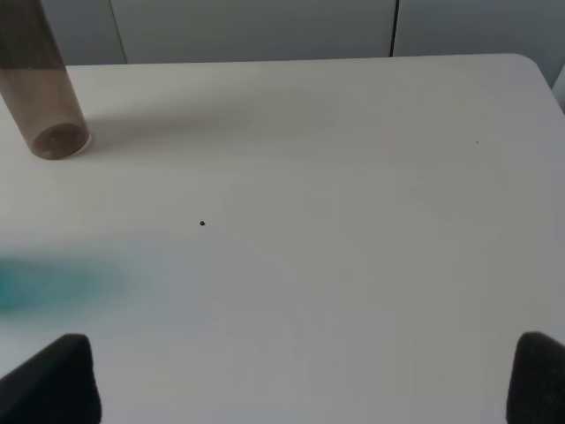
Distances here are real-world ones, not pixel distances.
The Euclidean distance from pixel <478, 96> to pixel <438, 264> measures 245 mm.
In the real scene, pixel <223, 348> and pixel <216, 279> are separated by 65 mm, point to point.
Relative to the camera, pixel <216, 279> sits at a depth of 447 mm.
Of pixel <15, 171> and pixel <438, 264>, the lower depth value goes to pixel <438, 264>.
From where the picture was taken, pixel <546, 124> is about 561 mm away.
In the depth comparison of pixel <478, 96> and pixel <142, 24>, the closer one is pixel <478, 96>.
